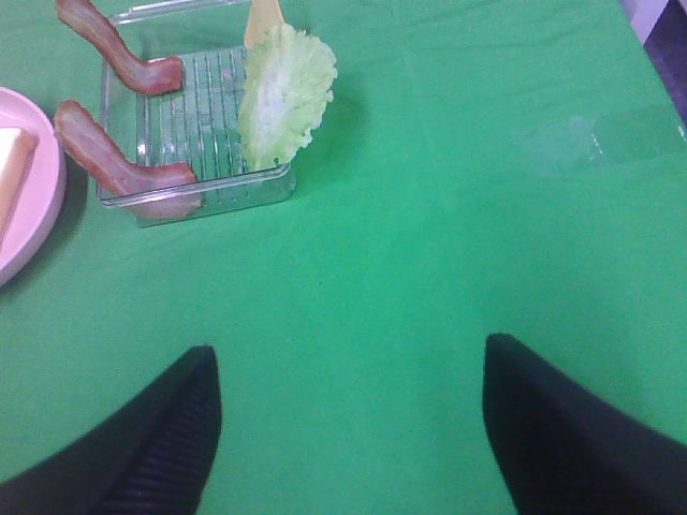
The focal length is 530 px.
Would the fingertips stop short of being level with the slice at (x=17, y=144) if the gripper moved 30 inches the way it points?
nope
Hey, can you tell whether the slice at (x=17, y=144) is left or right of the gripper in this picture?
left
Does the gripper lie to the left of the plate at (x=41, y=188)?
nope
